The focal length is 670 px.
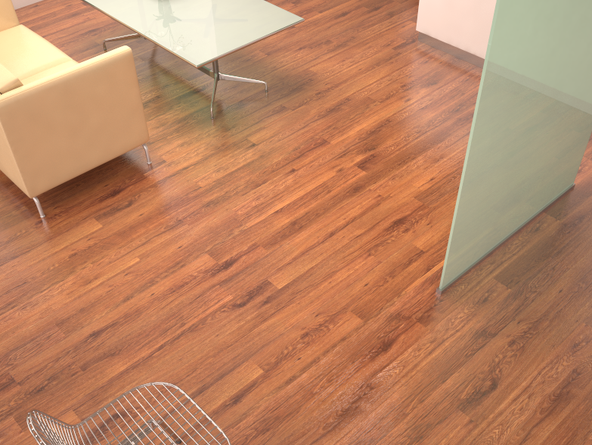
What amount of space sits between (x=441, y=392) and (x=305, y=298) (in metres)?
0.88

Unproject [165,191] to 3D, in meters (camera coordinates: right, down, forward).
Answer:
(-0.82, -0.20, 4.26)

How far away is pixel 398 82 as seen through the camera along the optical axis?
17.1ft

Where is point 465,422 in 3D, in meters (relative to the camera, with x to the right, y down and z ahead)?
(0.77, 0.90, 2.96)

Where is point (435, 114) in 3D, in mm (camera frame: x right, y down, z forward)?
(1003, -767, 4866)

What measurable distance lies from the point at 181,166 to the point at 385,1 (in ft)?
9.62

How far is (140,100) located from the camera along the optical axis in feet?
13.7

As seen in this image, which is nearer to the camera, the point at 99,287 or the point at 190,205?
the point at 99,287

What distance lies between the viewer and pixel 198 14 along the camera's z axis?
191 inches

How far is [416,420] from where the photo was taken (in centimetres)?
297

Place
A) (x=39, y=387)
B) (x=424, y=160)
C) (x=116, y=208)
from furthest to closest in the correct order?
(x=424, y=160) > (x=116, y=208) > (x=39, y=387)

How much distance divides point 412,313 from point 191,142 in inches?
81.1

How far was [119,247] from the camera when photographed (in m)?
3.87

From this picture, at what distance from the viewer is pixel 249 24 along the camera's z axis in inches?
186

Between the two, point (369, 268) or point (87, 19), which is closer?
point (369, 268)

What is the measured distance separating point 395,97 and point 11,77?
2.66 metres

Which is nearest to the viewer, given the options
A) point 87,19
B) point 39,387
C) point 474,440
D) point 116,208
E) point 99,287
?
point 474,440

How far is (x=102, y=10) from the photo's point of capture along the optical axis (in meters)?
4.93

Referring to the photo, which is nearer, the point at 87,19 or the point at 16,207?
the point at 16,207

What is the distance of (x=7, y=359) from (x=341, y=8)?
4.32 meters

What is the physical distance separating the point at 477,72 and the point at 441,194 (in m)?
1.58

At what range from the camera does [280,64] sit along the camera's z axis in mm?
5451

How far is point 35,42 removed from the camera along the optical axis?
4.86m
